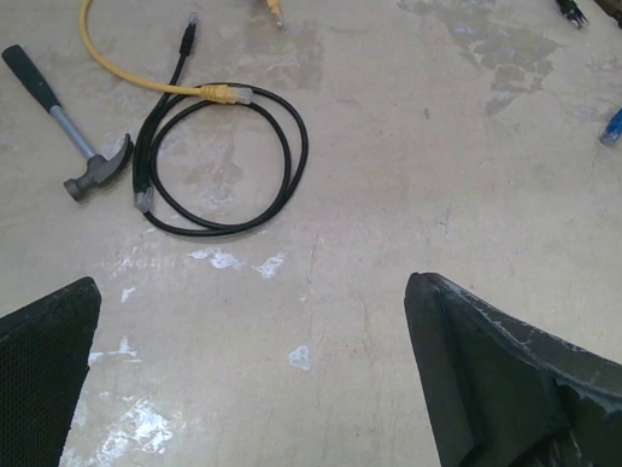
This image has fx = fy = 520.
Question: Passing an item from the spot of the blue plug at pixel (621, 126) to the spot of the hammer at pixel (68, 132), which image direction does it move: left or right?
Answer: Left.

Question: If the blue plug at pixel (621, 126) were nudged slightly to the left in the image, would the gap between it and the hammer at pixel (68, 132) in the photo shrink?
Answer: Yes.

